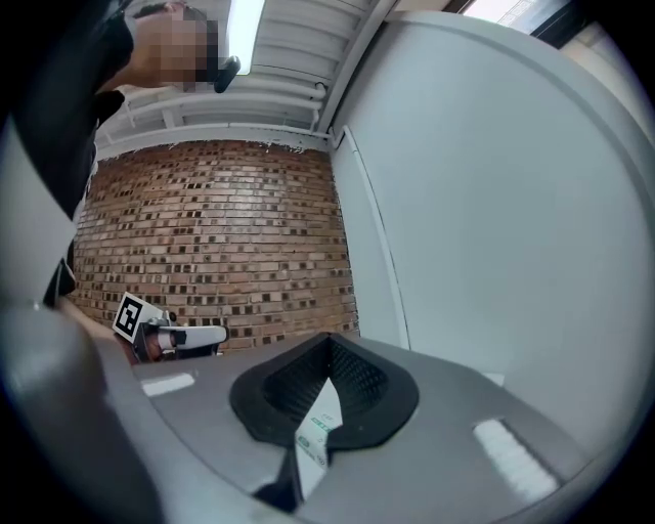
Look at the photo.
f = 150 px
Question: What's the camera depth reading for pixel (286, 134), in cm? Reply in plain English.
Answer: The range from the camera to pixel (286, 134) is 126.2 cm.

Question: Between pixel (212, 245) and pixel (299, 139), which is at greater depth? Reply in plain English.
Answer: In this photo, of pixel (212, 245) and pixel (299, 139), the more distant one is pixel (299, 139).

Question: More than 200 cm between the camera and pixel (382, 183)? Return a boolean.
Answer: False

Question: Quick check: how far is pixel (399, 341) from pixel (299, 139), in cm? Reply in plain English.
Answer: In the real scene, pixel (399, 341) and pixel (299, 139) are separated by 180.9 cm, point to point.

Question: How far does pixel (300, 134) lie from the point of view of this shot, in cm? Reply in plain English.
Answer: In camera coordinates, pixel (300, 134) has a depth of 132.5 cm.

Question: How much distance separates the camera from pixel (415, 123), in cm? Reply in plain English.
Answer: The distance from the camera to pixel (415, 123) is 49.8 cm.

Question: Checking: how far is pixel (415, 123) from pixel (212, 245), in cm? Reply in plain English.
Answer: The straight-line distance between pixel (415, 123) and pixel (212, 245) is 121.6 cm.

